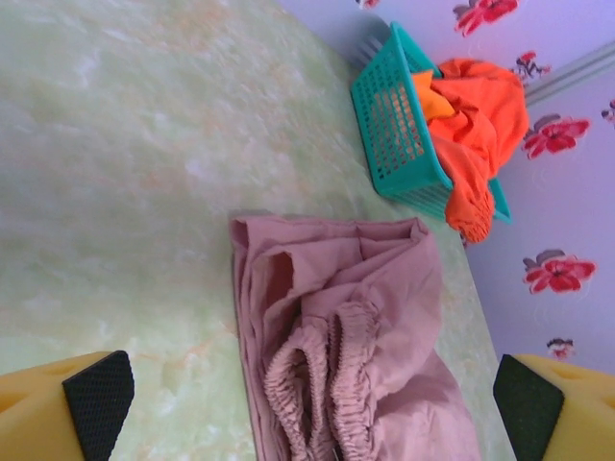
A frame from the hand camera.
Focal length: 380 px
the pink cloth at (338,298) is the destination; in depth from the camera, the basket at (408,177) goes closer
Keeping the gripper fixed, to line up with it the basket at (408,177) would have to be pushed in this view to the left.
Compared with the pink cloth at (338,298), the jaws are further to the left in the image.
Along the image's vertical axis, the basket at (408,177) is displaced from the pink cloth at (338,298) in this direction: up.
